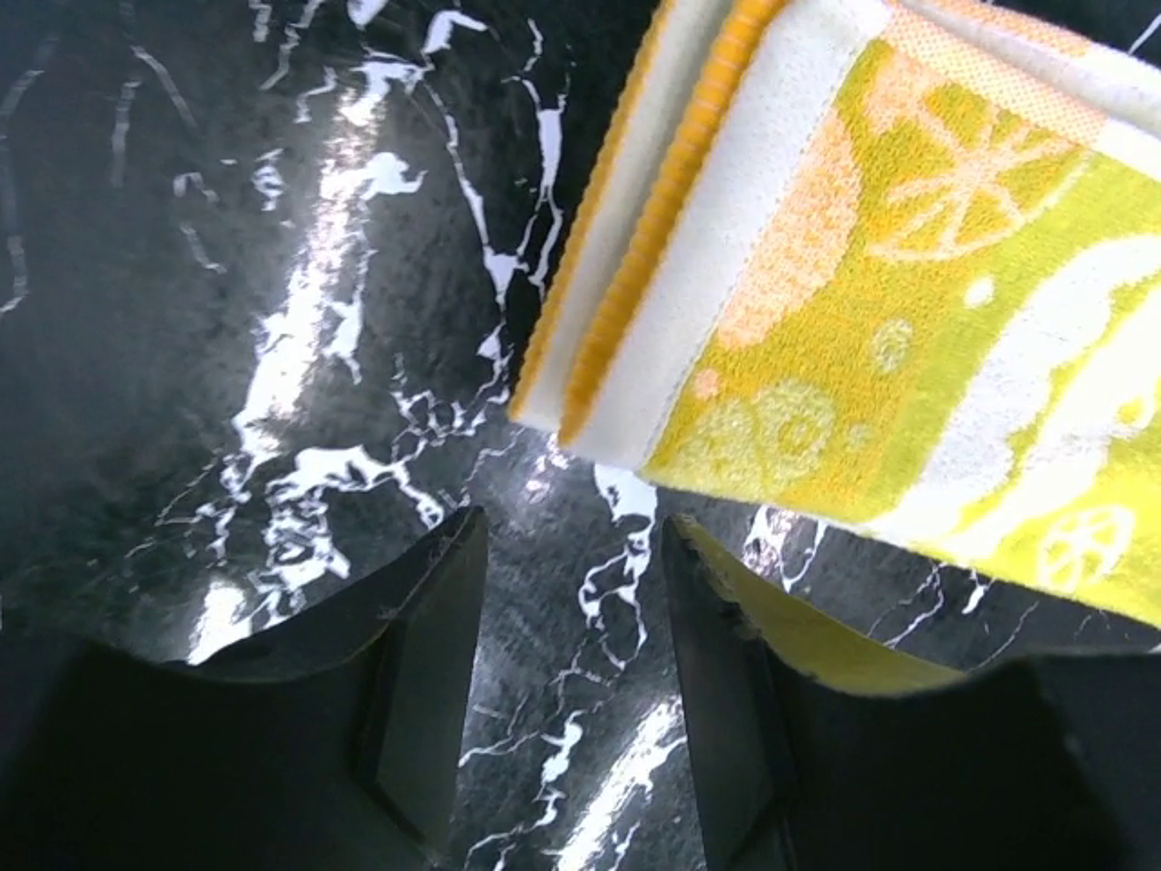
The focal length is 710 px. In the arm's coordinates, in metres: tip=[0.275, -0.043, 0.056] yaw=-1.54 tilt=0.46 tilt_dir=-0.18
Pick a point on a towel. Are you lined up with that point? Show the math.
Towel: at (857, 294)
Where the gripper would land: (557, 437)
Gap right in the picture ≈ 0.068 m
Gap up in the picture ≈ 0.044 m
Picture right, in the arm's axes = (cos(yaw), sin(yaw)) = (cos(-1.54), sin(-1.54)) = (0.031, -1.000)
Picture up, in the arm's axes = (-sin(yaw), cos(yaw)) = (1.000, 0.031)
Move = gap right × picture right + gap up × picture up = 0.068 × (0.031, -1.000) + 0.044 × (1.000, 0.031) = (0.046, -0.067) m
Target = tip + move = (0.275, -0.043) + (0.046, -0.067) = (0.321, -0.110) m
Length of the move = √(0.046² + (-0.067)²) = 0.081 m
Lined up (within 0.02 m)? 0.081 ≥ 0.02, so no
